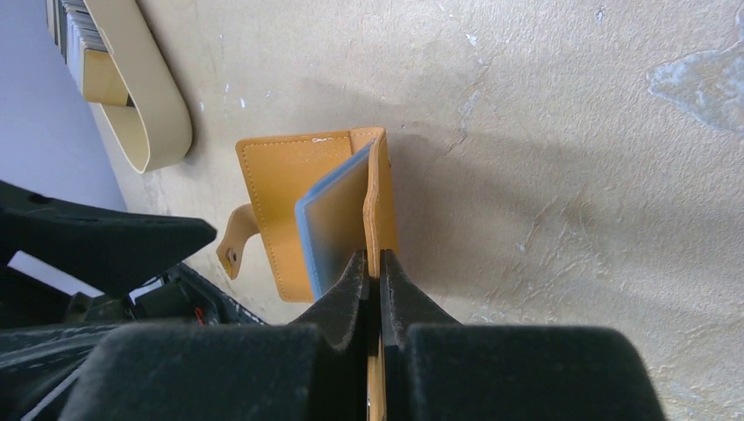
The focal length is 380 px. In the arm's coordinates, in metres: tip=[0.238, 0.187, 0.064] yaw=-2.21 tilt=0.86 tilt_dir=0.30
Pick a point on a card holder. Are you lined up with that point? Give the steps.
Card holder: pixel (318, 210)
Where the gripper would land, going straight down: (453, 213)
Offset right in the image ≈ -0.010 m
Offset up in the image ≈ 0.023 m
Image right, in the arm's axes = (cos(yaw), sin(yaw)) = (cos(-2.21), sin(-2.21)) = (-0.597, -0.803)
Image up, in the arm's axes = (-sin(yaw), cos(yaw)) = (0.803, -0.597)
Move = offset right × image right + offset up × image up = -0.010 × (-0.597, -0.803) + 0.023 × (0.803, -0.597) = (0.024, -0.006) m
New position = tip + move = (0.238, 0.187) + (0.024, -0.006) = (0.262, 0.181) m
Length of the move = √(0.024² + (-0.006)²) = 0.025 m
Lined up (within 0.02 m)? 0.025 ≥ 0.02, so no
